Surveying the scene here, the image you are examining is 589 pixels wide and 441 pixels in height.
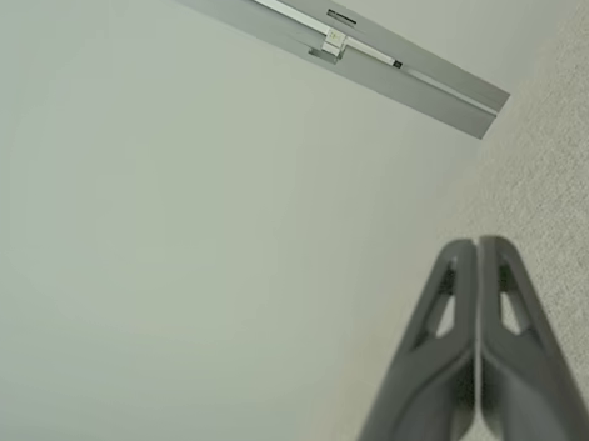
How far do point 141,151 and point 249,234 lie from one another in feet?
0.611

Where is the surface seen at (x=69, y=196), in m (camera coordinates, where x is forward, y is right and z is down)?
(0.967, -0.305, -0.034)

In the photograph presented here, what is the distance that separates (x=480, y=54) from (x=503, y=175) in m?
0.422

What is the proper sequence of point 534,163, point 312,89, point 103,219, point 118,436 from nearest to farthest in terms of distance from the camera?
point 534,163, point 312,89, point 103,219, point 118,436

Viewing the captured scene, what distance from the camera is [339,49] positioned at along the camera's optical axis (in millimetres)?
776

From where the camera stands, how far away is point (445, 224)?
45.6cm

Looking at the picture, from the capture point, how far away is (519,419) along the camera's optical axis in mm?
68

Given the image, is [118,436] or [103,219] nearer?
[103,219]

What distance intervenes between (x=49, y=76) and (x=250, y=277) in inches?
15.35

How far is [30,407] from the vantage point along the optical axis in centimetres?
126.3

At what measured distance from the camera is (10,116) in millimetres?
902

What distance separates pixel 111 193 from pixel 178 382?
15.79 inches

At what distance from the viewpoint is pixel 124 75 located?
842 millimetres

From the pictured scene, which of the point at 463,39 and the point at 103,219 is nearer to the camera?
the point at 463,39

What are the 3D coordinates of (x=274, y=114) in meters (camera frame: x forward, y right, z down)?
(0.844, -0.023, -0.140)

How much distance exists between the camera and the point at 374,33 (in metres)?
0.756

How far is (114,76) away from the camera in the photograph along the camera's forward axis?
0.847m

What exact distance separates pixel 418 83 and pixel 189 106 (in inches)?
11.73

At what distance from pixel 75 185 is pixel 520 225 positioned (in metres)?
0.756

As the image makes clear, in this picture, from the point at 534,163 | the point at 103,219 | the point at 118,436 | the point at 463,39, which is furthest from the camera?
the point at 118,436

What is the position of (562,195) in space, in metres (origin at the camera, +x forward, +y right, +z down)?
(0.293, 0.134, -0.012)

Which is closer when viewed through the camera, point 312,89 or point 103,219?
point 312,89

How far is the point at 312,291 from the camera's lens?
3.340ft
